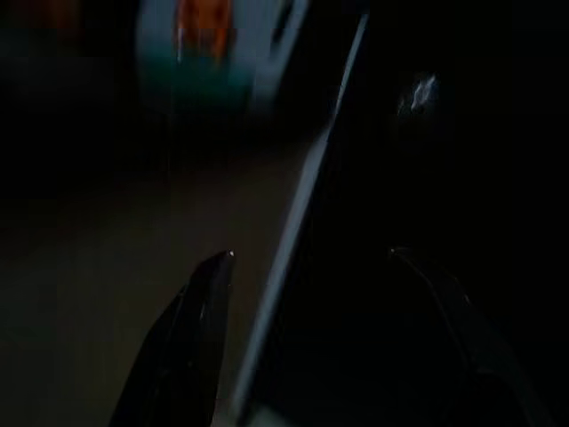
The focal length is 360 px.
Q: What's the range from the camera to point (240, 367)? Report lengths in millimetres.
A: 885 mm
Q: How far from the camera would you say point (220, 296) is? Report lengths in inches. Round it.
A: 4 in
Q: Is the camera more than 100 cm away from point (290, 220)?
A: No
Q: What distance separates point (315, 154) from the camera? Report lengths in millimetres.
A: 724 mm
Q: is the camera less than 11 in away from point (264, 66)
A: No
